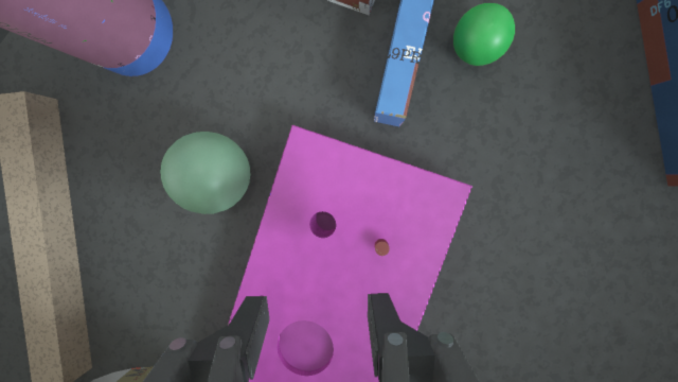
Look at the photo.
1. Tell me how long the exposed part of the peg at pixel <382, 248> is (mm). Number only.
7
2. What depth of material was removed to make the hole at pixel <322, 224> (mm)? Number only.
21
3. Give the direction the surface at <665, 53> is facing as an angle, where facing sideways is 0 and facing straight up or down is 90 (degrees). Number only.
0
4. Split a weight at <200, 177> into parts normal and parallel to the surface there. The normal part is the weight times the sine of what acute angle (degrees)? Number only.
69
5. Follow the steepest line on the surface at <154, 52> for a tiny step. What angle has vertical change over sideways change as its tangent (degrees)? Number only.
90
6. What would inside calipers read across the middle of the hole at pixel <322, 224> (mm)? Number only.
14
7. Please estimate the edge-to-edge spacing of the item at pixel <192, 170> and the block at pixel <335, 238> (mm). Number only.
14
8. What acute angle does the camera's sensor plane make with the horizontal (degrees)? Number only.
6
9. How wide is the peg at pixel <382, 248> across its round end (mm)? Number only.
7
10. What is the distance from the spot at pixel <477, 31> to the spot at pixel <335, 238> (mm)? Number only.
119
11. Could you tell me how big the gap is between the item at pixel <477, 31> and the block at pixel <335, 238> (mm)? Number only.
59
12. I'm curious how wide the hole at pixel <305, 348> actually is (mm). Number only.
30
